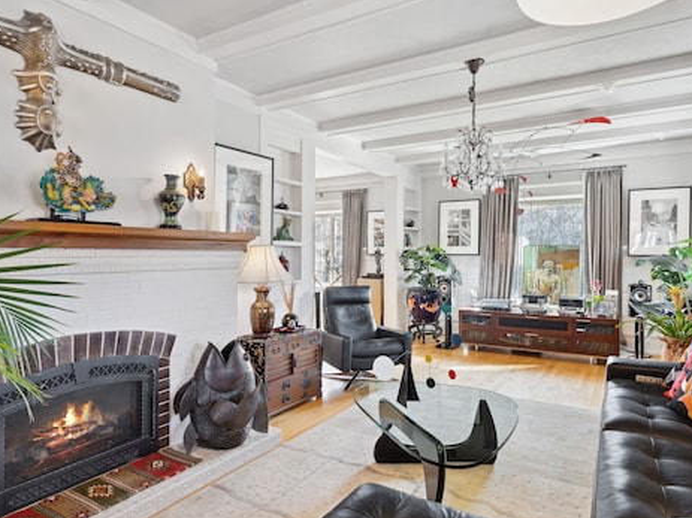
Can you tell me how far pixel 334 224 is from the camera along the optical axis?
8.56 meters

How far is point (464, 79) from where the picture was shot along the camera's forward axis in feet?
11.6

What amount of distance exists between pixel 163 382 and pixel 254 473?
768 mm

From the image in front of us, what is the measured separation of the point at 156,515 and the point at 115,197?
166 centimetres

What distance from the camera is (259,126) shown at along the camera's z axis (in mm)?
4241

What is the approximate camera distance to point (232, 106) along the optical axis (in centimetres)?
397

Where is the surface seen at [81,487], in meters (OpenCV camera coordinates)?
(-1.31, 1.13, 2.41)

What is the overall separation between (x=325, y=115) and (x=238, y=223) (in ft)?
4.84

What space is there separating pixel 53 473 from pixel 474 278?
554cm

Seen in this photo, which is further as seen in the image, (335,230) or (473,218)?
(335,230)

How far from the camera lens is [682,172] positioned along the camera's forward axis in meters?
5.19

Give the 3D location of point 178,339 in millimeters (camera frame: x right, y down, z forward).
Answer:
(-1027, 495, 2924)

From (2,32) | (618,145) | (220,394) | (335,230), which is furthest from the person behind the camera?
(335,230)

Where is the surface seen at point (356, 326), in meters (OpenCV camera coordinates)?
(0.12, 0.67, 4.65)

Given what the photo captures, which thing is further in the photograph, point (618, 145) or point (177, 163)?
point (618, 145)

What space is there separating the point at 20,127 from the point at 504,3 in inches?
101

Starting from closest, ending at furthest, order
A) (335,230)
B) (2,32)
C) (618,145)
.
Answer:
(2,32) → (618,145) → (335,230)

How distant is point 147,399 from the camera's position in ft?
9.06

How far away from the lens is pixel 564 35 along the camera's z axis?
2.55 m

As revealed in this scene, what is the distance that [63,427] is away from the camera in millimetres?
2453

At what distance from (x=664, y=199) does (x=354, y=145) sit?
12.5ft

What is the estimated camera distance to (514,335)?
5.57 m

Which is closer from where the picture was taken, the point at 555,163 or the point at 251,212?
the point at 251,212
